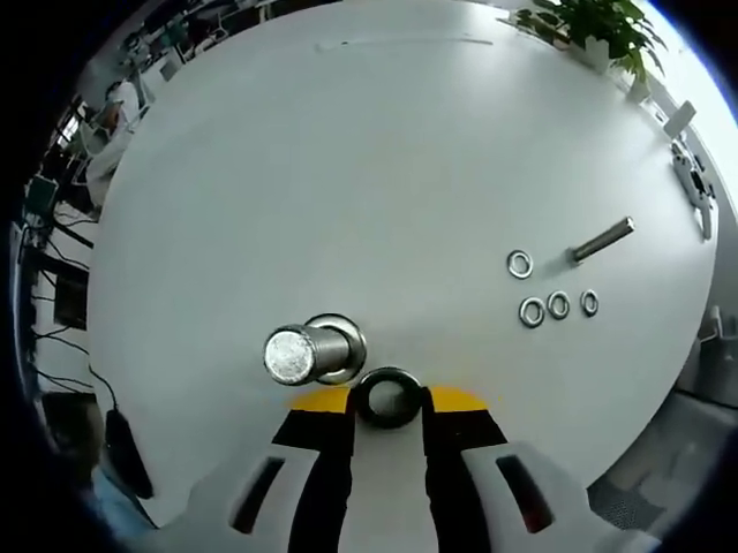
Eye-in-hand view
how far between the surface at x=344, y=295 and the surface at x=435, y=327
A: 0.055 meters
B: 0.110 meters
C: 0.027 meters
D: 0.222 meters
A
Say the depth of the surface at x=444, y=287.
A: 0.054 meters
B: 0.138 meters
C: 0.034 meters
D: 0.086 meters
B
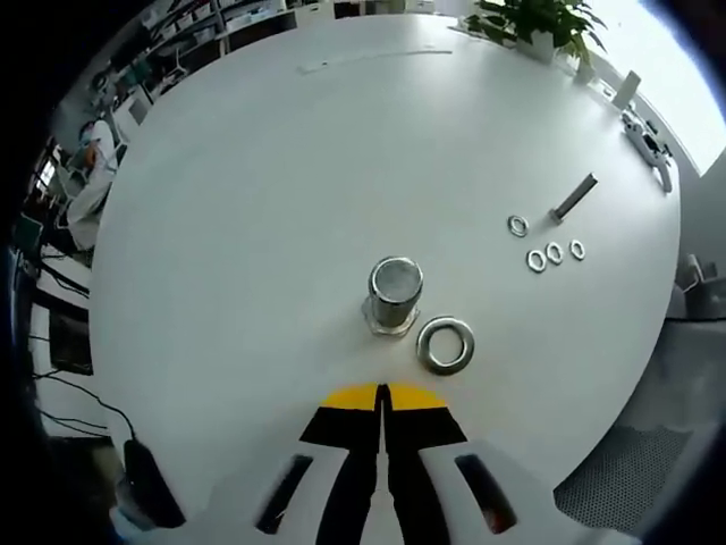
how far between the surface at x=378, y=258 and the surface at x=428, y=149
A: 0.113 meters
B: 0.070 meters
A
Say the depth of the surface at x=423, y=154.
A: 0.359 meters
B: 0.182 meters
B
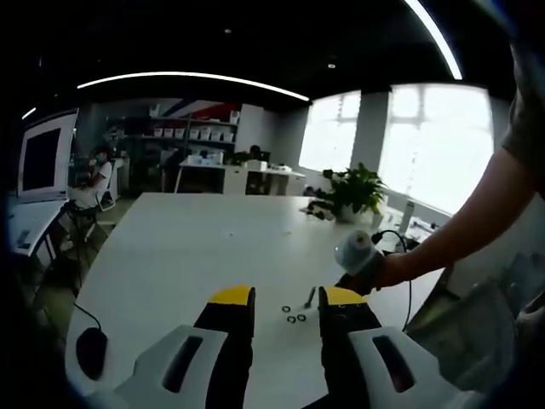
how far between the surface at x=164, y=188 and the surface at x=296, y=192
A: 4.449 meters
B: 2.891 meters
C: 1.879 meters
D: 1.221 meters
B
Say the depth of the surface at x=421, y=169.
A: 3.422 meters
B: 5.868 meters
C: 1.996 meters
D: 10.063 meters
C
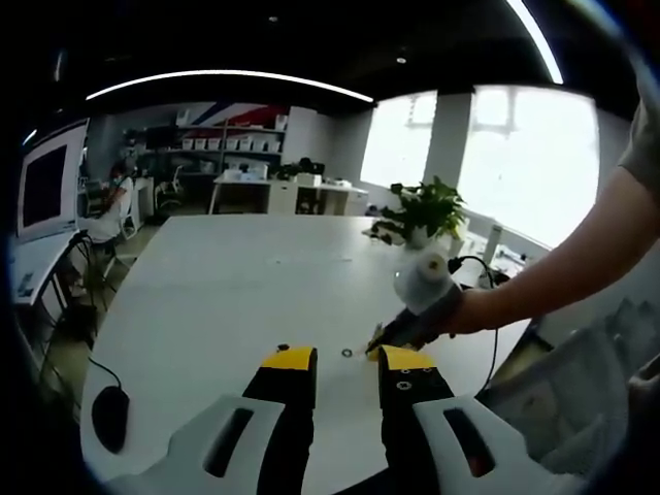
how far between the surface at x=489, y=374 and the surface at x=415, y=133
A: 7.965 meters
B: 3.773 meters
C: 35.503 meters
D: 16.817 meters
B
Say the depth of the surface at x=189, y=104.
A: 0.348 meters
B: 3.446 meters
C: 1.605 meters
D: 0.747 meters
B
